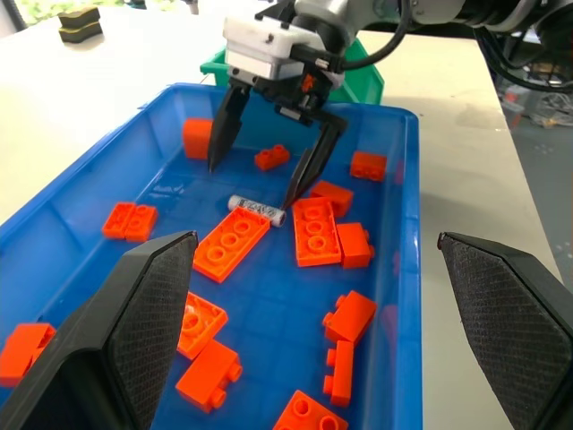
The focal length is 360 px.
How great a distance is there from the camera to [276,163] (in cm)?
32.3

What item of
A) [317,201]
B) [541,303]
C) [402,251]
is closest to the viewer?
[541,303]

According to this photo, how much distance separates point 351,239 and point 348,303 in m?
0.05

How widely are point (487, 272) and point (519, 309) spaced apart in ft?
0.04

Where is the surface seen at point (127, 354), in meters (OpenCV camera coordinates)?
(-0.027, 0.024, 0.062)

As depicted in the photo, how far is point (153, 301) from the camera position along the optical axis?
7.2 centimetres

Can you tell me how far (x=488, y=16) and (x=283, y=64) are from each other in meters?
0.18

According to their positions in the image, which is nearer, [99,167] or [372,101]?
[99,167]

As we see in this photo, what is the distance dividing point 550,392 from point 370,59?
0.23m

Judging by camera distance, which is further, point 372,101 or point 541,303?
point 372,101

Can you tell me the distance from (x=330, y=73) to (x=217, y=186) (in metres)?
0.14

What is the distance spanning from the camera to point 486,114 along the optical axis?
433 millimetres

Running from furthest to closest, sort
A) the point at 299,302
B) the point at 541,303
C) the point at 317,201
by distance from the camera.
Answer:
the point at 317,201 → the point at 299,302 → the point at 541,303

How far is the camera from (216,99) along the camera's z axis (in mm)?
325

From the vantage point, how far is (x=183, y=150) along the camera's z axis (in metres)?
0.34

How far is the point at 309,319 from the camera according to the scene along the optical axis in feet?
0.71

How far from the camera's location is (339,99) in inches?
12.11

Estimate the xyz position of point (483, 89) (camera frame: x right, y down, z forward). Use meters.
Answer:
(0.281, -0.183, 0.486)

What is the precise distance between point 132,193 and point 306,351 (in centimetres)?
19.0

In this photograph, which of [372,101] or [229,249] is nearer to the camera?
[229,249]

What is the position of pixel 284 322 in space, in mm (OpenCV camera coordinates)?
(0, 63, 214)

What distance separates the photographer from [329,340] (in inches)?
8.10

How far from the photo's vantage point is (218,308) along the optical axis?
0.20m
